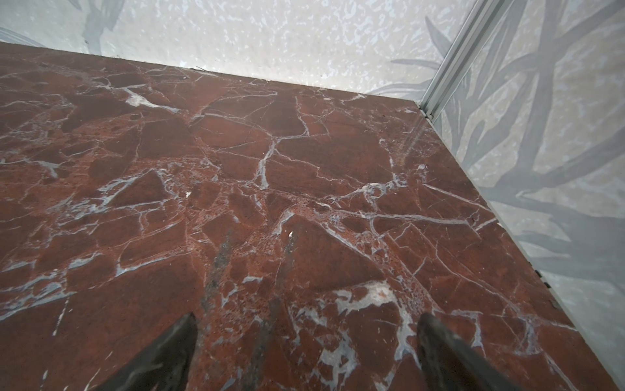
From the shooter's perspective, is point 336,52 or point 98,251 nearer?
point 98,251

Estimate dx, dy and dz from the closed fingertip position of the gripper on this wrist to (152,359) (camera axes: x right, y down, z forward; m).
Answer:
(-0.046, -0.003, -0.026)

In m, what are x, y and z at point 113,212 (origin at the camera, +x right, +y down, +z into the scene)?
(-0.159, 0.012, 0.183)

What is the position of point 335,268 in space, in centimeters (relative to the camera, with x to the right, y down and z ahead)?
(2.6, 5.7, 18.6)

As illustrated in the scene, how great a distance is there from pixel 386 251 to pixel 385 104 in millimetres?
279

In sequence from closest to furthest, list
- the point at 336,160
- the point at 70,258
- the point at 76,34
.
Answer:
1. the point at 70,258
2. the point at 336,160
3. the point at 76,34

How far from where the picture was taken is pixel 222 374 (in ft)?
0.435

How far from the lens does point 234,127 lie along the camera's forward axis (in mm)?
278

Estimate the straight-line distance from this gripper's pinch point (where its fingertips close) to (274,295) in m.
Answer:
0.076

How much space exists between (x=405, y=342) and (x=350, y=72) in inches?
16.03

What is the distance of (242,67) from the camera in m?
0.388

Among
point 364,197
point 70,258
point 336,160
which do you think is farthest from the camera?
point 336,160

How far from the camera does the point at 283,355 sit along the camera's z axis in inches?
5.64

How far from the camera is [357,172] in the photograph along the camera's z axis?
266 millimetres

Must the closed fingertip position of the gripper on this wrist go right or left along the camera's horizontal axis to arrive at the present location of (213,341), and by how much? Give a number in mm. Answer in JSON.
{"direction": "left", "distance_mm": 57}

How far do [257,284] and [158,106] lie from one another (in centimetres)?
25.0

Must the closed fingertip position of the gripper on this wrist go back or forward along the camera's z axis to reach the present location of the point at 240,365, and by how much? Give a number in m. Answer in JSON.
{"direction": "forward", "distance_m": 0.042}

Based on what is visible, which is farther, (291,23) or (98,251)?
(291,23)

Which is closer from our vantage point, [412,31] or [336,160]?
[336,160]

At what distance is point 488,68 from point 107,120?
54.5cm

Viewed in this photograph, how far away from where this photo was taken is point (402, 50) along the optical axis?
1.294 ft

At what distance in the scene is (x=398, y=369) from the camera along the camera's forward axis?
14.9 cm

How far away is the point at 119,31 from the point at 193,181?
0.312 m

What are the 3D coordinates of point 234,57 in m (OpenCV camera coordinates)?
(-0.119, -0.224, 0.377)

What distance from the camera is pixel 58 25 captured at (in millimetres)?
329

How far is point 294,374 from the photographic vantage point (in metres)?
0.138

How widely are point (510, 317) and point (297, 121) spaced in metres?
0.296
